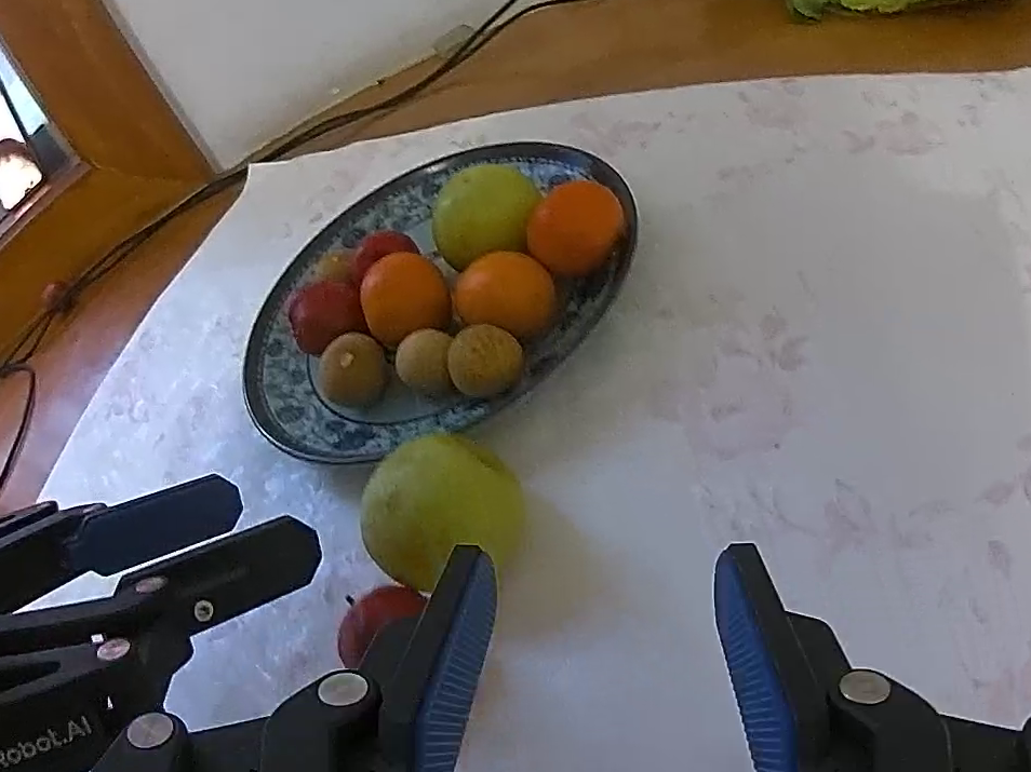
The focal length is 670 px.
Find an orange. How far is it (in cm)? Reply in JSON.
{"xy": [508, 293], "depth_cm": 21.8}
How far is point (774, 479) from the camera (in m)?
0.184
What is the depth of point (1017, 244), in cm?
20.4
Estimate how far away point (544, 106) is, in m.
0.369
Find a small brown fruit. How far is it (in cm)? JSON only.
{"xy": [484, 361], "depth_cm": 20.7}
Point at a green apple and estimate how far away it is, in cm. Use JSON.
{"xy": [442, 492], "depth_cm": 16.4}
